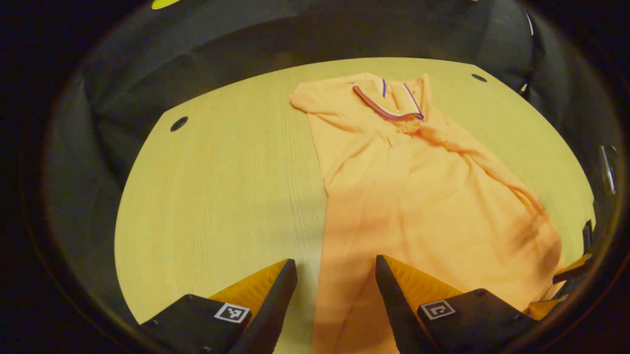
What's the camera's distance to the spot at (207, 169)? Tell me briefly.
In camera coordinates, the spot at (207, 169) has a depth of 0.271 m.
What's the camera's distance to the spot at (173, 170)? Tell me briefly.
In camera coordinates, the spot at (173, 170) has a depth of 0.295 m.
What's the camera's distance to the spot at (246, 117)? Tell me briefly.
In camera coordinates, the spot at (246, 117) has a depth of 0.340 m.
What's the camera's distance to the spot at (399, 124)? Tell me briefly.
In camera coordinates, the spot at (399, 124) has a depth of 0.249 m.
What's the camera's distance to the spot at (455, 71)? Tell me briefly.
In camera coordinates, the spot at (455, 71) has a depth of 0.387 m.
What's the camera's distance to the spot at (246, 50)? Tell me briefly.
In camera coordinates, the spot at (246, 50) has a depth of 0.387 m.
